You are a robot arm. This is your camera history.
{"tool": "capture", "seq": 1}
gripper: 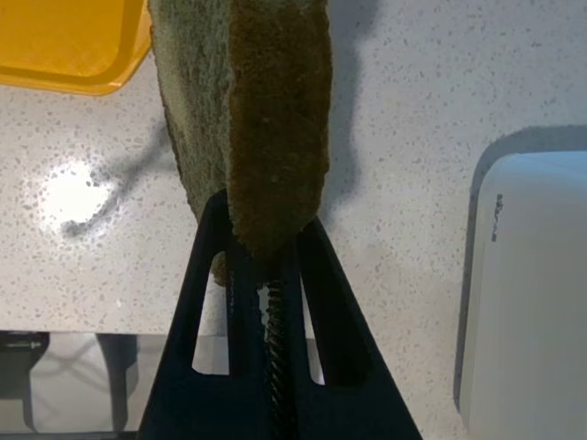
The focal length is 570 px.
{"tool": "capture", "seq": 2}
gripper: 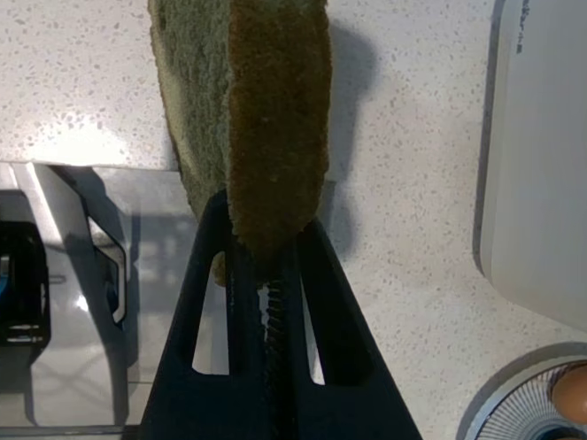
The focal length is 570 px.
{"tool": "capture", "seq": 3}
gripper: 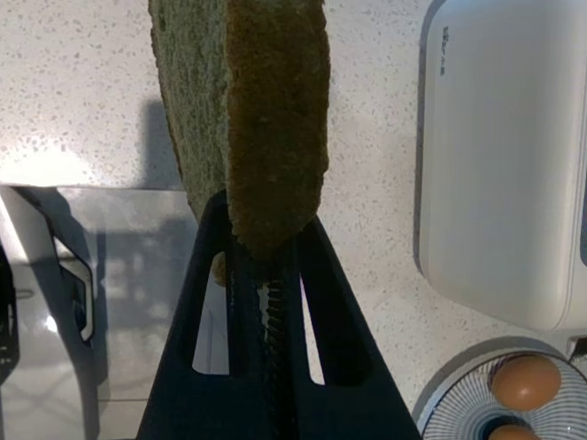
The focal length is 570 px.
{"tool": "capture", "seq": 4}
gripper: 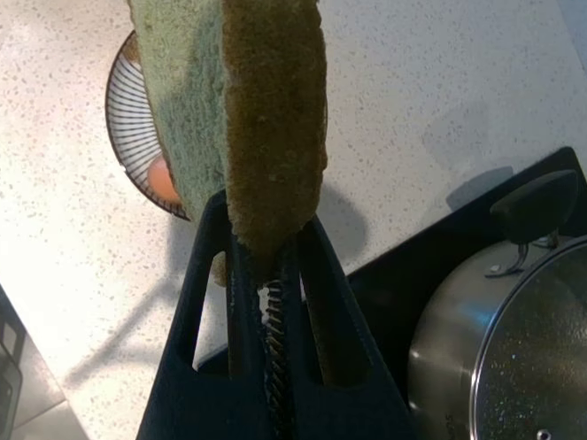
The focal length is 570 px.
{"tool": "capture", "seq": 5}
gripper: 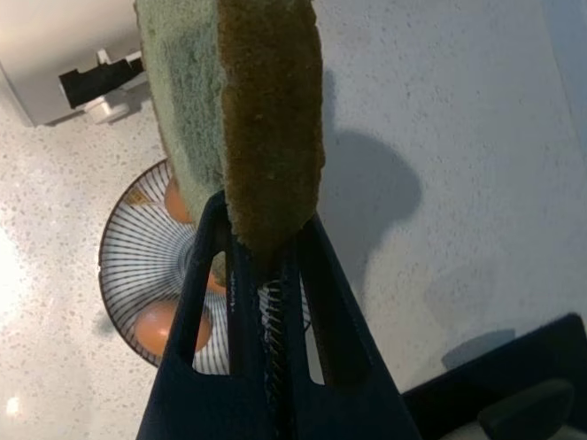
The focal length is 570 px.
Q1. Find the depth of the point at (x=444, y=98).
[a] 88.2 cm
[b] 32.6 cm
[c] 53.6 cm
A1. [c] 53.6 cm

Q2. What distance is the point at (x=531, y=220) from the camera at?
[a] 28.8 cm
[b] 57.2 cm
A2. [b] 57.2 cm

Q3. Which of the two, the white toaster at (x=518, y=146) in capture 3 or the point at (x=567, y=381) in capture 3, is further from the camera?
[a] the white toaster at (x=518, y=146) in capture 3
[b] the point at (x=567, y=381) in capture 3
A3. [b] the point at (x=567, y=381) in capture 3

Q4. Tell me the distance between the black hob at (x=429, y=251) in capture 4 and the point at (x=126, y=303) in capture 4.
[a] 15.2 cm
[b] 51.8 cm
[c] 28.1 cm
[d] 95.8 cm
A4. [c] 28.1 cm

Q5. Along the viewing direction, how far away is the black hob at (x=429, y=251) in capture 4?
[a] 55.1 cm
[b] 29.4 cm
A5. [a] 55.1 cm

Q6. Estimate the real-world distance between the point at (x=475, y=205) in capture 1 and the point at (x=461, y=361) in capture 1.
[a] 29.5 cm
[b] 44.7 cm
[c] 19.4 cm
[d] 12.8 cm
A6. [d] 12.8 cm

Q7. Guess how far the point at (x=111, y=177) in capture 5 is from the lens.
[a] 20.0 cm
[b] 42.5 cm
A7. [b] 42.5 cm

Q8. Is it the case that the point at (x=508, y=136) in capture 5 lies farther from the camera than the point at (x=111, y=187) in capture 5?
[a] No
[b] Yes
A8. [b] Yes

